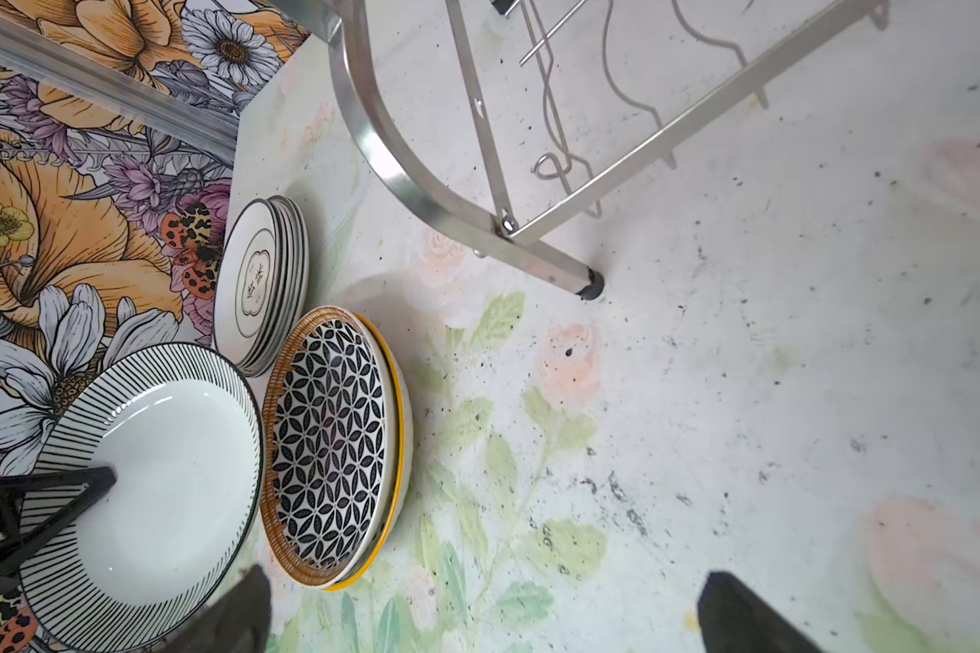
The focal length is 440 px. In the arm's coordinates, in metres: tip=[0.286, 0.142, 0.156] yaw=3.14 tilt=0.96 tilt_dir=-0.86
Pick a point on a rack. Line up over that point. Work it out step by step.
Rack: pixel (325, 4)
Where the gripper would land: (700, 513)
Gap right in the picture ≈ -0.063 m
Gap up in the picture ≈ 0.178 m
Picture right, in the arm's axes = (cos(yaw), sin(yaw)) = (cos(3.14), sin(3.14)) = (-1.000, 0.002)
Picture up, in the arm's axes = (-sin(yaw), cos(yaw)) = (-0.002, -1.000)
Move = gap right * picture right + gap up * picture up = -0.063 * (-1.000, 0.002) + 0.178 * (-0.002, -1.000) = (0.063, -0.178) m
New position = tip + move = (0.286, 0.142) + (0.063, -0.178) = (0.349, -0.036) m
Distance to move = sqrt(0.063^2 + (-0.178)^2) = 0.189 m
Lined up before the move (within 0.02 m)? 0.189 >= 0.02, so no
